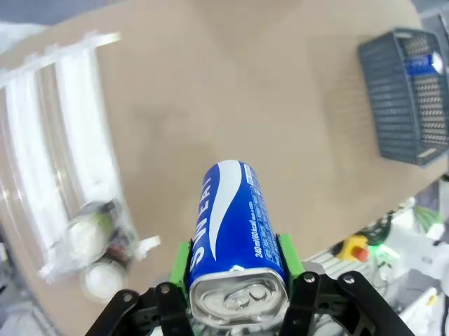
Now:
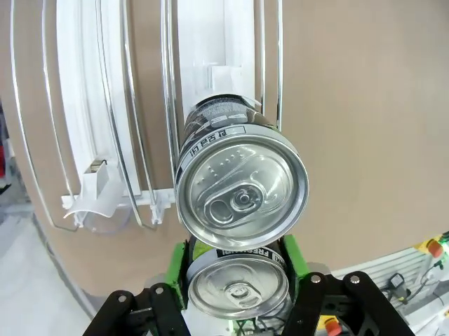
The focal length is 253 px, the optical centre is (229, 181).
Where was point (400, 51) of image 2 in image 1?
[212, 129]
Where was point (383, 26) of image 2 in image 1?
[194, 119]
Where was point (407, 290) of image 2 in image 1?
hidden
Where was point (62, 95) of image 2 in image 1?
[32, 209]
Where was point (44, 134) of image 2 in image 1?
[27, 231]
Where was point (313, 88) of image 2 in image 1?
[157, 177]
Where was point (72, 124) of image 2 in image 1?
[40, 224]
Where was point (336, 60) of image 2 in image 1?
[166, 156]
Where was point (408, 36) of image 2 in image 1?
[218, 115]
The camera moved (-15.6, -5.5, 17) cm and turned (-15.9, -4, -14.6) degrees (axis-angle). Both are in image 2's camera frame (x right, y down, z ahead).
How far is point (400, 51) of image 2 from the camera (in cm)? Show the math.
In image 1: (212, 129)
Lens distortion: too large to triangulate
Depth by eye: about 21.4 cm
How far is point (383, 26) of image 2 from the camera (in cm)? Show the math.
In image 1: (194, 119)
Lens distortion: too large to triangulate
Depth by eye: about 20.1 cm
